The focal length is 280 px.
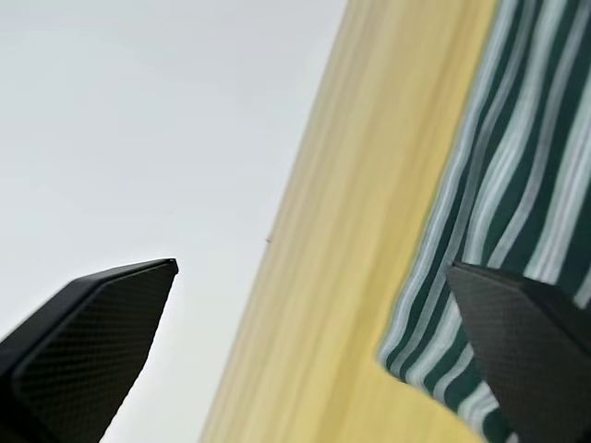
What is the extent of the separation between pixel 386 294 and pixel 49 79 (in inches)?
26.10

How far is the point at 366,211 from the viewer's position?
0.277 meters

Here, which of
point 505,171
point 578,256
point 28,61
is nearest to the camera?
point 578,256

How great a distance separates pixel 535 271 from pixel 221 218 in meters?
0.534

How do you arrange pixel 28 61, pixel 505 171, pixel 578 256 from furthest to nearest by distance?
1. pixel 28 61
2. pixel 505 171
3. pixel 578 256

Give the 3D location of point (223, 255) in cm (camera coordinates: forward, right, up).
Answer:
(59.6, -16.1, -3.4)

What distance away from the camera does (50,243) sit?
512 millimetres

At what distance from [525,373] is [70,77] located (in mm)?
705

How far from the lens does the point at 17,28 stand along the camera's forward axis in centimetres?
46.8

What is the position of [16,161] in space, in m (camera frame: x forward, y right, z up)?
(0.488, -0.501, 0.138)

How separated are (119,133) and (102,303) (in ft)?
1.896

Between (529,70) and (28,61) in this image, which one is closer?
(529,70)

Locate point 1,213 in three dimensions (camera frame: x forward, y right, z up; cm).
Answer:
(49.0, -53.1, 4.6)

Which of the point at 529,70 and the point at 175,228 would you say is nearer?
the point at 529,70

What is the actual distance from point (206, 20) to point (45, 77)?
305mm

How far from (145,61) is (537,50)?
0.596 metres

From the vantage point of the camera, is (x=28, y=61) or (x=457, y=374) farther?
(x=28, y=61)

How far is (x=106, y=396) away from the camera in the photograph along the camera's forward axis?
0.206 ft

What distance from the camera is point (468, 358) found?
0.477 ft

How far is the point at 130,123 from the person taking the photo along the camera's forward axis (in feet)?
1.703

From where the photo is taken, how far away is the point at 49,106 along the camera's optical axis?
490mm

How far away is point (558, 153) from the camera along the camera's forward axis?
13.0 cm

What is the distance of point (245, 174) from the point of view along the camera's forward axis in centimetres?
58.8
